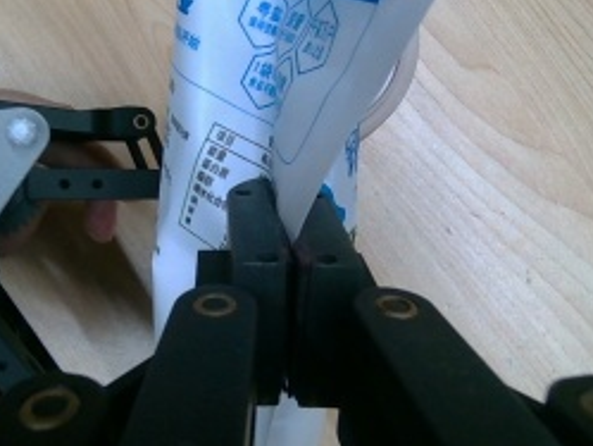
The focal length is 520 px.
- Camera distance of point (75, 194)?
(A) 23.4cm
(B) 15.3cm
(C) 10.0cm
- B
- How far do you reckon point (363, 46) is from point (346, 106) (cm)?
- 1.0cm
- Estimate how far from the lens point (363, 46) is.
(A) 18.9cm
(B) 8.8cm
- B
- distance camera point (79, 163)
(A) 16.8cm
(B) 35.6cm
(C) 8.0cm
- A
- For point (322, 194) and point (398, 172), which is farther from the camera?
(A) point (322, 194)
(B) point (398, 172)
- B
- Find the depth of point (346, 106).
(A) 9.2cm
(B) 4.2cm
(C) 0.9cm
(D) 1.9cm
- A
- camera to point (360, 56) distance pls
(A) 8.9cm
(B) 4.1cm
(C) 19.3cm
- A
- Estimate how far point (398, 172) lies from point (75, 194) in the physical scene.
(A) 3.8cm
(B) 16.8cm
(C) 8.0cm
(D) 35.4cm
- B
